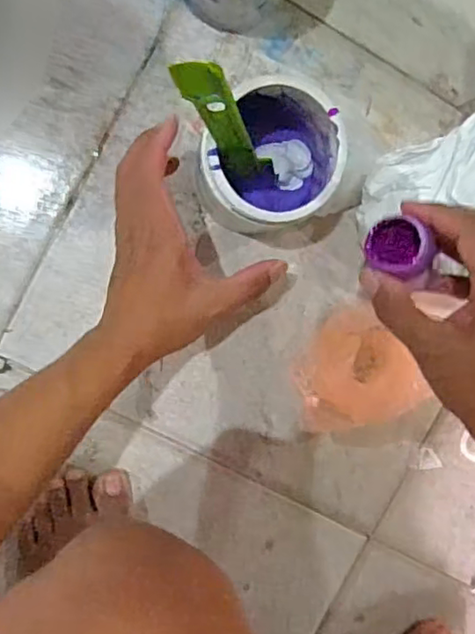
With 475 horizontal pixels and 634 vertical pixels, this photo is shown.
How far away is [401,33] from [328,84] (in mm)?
85

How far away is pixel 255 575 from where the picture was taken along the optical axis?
58.2 centimetres

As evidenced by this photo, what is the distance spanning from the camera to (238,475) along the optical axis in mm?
566

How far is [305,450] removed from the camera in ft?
1.884

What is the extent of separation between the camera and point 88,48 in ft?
1.691

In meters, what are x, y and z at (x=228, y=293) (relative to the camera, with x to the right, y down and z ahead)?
(-0.007, -0.016, 0.426)

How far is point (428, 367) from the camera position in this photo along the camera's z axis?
1.164 feet

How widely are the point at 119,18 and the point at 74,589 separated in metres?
0.474

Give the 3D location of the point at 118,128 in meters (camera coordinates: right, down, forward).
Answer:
(-0.106, -0.167, 0.525)

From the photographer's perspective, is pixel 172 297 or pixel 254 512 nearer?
pixel 172 297

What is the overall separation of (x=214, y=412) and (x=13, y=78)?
34.2 cm

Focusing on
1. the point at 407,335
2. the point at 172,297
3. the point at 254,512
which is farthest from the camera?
the point at 254,512

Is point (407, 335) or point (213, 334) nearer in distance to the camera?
point (407, 335)

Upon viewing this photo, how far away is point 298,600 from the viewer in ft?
1.950

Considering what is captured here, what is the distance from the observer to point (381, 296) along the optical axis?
0.364m

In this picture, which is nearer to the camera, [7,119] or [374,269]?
[374,269]

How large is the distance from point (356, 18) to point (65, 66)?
266 mm

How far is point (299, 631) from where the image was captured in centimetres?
59.7

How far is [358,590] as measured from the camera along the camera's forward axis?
0.603 metres

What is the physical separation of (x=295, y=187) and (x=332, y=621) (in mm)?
431

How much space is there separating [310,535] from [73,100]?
463 millimetres

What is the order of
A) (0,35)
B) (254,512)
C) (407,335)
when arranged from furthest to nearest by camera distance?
(254,512), (0,35), (407,335)

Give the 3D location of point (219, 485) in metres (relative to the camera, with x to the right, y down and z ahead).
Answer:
(-0.017, 0.160, 0.565)
